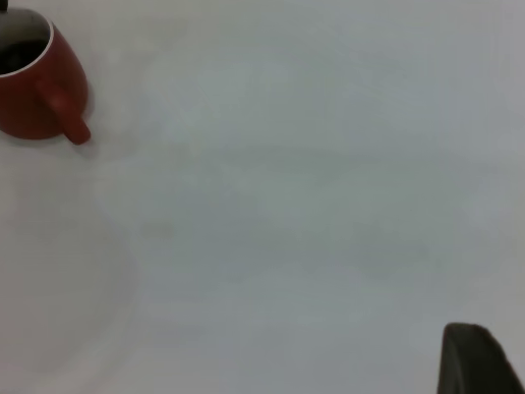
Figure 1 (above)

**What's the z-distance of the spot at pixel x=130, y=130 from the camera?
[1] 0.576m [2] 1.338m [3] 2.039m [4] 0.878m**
1

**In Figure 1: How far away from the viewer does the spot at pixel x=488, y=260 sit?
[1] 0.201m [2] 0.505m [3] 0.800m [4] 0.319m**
2

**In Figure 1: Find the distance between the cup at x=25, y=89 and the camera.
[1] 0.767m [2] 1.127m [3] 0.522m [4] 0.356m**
3

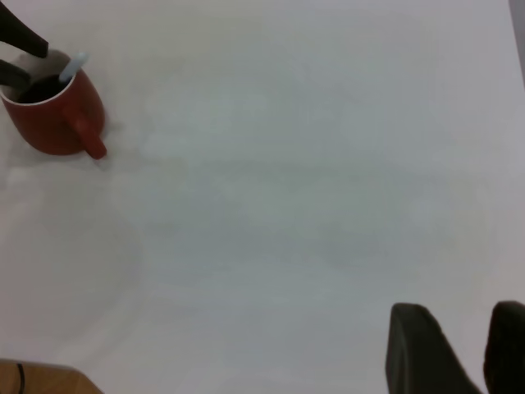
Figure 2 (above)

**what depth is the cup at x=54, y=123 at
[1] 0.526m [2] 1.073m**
1

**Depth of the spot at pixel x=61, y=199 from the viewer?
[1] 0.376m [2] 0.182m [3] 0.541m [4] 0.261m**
3

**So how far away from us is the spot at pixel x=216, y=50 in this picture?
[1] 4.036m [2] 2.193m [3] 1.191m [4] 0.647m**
4

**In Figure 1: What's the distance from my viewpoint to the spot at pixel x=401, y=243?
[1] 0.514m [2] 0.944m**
1

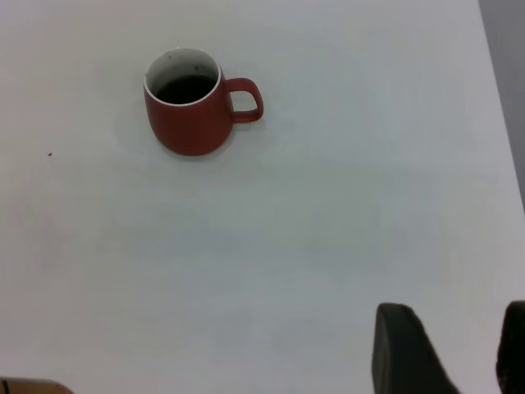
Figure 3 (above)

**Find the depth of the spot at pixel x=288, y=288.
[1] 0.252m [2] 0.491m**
2

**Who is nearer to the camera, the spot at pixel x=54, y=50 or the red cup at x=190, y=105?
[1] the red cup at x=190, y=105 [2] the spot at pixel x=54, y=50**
1

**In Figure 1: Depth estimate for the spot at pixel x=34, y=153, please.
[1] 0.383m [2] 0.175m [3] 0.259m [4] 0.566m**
4

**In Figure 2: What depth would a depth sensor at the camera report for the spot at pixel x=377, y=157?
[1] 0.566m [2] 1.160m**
1

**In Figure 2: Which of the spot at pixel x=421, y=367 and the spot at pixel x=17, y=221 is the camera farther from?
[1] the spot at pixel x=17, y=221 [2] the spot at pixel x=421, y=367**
1

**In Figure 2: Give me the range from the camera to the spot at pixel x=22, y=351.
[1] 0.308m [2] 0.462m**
2

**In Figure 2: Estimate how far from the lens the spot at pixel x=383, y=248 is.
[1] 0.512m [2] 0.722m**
1

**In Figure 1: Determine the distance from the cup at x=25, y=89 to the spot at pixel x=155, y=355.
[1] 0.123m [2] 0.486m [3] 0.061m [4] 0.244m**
4

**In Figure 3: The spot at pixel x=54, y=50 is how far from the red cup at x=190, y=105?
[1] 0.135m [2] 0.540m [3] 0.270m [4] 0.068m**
3

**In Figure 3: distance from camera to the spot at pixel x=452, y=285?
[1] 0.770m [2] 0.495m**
2

